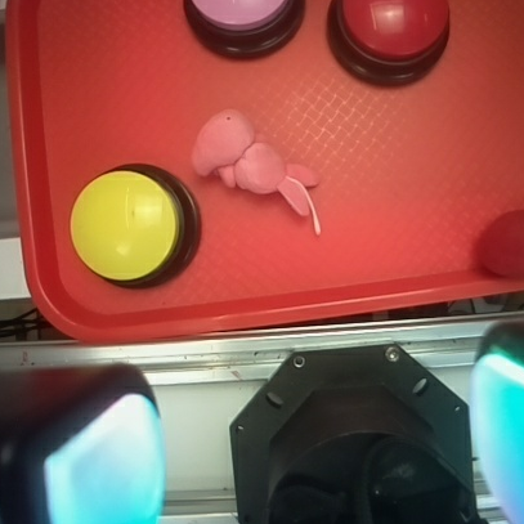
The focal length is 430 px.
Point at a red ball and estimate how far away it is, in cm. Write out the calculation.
Pixel: (520, 242)
Edges: (518, 210), (518, 278)
Span in the image = 278 − 210 = 68 px
Actual span ≈ 4.6 cm
Distance = focal length × actual span / span in the image = 430 × 4.6 / 68 = 29.1 cm
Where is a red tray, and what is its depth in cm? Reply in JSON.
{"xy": [471, 179], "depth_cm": 30.4}
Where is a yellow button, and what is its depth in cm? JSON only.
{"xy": [126, 225], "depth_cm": 25.9}
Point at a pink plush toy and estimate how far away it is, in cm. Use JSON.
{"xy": [246, 164], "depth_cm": 27.1}
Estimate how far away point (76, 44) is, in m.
0.303
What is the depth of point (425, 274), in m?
0.301
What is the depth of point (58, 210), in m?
0.296
